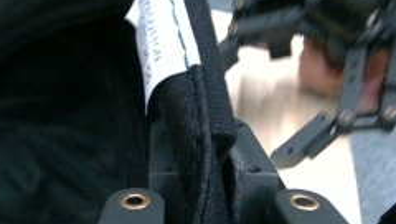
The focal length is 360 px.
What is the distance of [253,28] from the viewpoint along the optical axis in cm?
24.7

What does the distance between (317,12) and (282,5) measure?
0.03m

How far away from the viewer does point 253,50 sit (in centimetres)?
35.4

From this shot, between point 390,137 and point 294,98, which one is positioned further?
point 390,137

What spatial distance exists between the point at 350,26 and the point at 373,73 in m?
0.03

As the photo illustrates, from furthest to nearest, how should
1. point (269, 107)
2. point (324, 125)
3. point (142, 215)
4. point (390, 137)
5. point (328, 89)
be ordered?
point (390, 137) → point (269, 107) → point (328, 89) → point (324, 125) → point (142, 215)

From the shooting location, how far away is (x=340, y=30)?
0.22m

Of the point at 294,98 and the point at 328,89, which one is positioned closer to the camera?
the point at 328,89

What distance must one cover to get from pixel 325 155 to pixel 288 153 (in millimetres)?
118

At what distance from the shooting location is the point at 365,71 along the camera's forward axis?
0.22 m

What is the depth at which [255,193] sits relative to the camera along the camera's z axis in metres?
0.08

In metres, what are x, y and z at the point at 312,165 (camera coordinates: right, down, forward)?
(0.091, 0.043, 0.296)

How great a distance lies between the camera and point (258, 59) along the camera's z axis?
1.142 feet

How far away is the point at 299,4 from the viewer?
0.25 meters

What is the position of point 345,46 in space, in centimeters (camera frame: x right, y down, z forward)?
(8.8, -3.9, 22.5)

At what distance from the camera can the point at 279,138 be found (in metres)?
0.30

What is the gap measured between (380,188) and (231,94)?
40.71 inches
